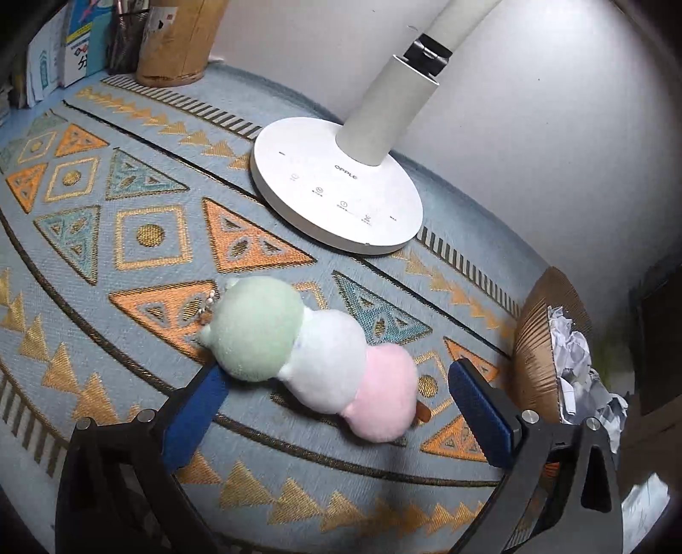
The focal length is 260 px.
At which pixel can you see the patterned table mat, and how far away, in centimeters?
[141,239], 11.8 centimeters

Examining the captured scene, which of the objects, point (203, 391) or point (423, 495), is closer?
point (203, 391)

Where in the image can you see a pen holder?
[179,43]

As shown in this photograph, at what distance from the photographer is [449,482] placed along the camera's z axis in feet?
0.433

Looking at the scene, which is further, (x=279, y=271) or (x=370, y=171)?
(x=370, y=171)

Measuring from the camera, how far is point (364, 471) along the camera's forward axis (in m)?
0.117

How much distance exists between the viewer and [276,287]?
105 mm

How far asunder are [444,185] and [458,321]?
0.169 m

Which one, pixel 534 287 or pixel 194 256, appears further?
pixel 534 287

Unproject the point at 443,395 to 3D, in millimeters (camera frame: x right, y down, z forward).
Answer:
(75, 79, 164)

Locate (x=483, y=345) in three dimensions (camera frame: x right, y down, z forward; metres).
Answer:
(0.133, 0.056, 0.209)

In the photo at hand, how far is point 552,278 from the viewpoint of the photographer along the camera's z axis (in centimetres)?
21.5

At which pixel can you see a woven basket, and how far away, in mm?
[537, 354], 147 mm

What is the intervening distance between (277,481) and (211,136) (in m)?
0.246

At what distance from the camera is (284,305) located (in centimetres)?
10.2

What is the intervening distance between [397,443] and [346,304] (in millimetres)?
93

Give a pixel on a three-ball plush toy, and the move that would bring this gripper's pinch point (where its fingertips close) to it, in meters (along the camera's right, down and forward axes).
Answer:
(316, 354), offset (-0.009, -0.006, -0.026)

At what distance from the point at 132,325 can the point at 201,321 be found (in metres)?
0.038

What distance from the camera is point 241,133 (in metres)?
0.193

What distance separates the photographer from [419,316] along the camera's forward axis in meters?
0.187

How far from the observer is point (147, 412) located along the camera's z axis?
0.062 m
